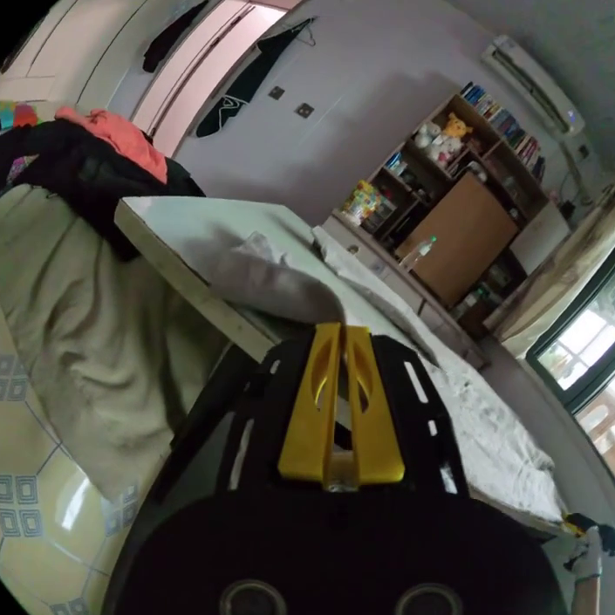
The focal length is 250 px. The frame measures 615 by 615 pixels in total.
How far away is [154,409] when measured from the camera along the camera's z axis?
286 mm

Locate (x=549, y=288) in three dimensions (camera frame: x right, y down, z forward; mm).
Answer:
(1314, -137, 917)

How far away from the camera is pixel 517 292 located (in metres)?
1.170

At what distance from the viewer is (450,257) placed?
1289 millimetres

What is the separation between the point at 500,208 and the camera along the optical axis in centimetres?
115.0

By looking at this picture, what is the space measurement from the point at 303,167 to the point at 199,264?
66.98 inches

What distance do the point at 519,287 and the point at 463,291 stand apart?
0.391m

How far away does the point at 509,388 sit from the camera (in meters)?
0.991

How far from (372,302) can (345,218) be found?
0.855 meters

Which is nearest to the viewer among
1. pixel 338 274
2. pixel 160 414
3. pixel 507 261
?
pixel 160 414

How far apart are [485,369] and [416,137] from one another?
1.523 metres

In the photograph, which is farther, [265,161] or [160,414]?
[265,161]

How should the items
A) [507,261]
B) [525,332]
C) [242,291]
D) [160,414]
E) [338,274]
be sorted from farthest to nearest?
[507,261]
[525,332]
[338,274]
[160,414]
[242,291]

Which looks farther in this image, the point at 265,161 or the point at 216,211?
the point at 265,161

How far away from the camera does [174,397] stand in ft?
1.033

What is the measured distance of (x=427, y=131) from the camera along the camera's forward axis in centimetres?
116.4

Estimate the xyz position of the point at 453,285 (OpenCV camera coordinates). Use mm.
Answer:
(885, -147, 1325)

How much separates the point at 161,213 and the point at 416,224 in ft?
4.675

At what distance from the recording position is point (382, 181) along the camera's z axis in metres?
1.410

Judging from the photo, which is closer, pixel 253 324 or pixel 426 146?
pixel 253 324

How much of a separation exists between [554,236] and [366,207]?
134.8 cm

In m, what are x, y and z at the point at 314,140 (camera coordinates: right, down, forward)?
(0.005, -1.178, 1.528)

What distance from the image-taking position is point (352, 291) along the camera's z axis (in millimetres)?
430
